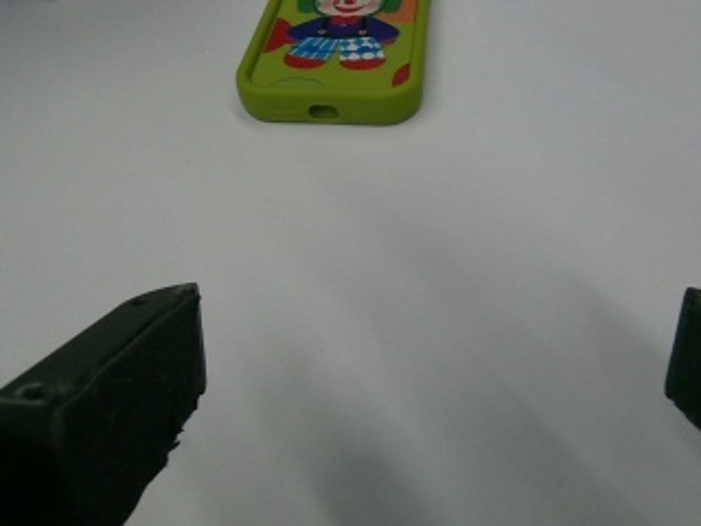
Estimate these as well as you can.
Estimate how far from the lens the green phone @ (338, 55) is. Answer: about 7.8 inches
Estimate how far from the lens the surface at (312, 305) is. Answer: about 5.8 inches
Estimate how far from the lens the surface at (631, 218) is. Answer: about 6.0 inches
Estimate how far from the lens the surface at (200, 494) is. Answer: about 4.8 inches
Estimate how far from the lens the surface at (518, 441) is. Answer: about 4.7 inches
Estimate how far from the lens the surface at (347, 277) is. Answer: about 6.0 inches
